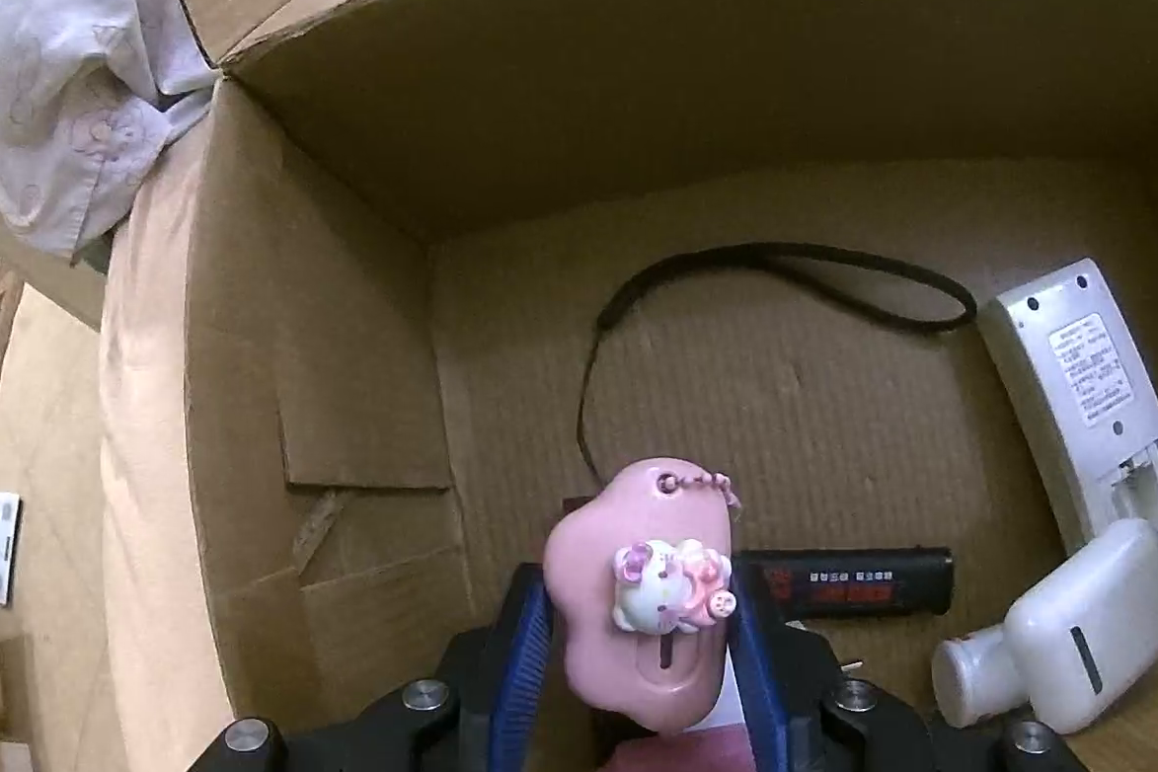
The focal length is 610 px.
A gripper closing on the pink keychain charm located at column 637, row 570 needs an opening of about 1.3 inches.
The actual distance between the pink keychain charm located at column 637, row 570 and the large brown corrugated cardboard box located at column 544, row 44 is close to 4.0 inches.
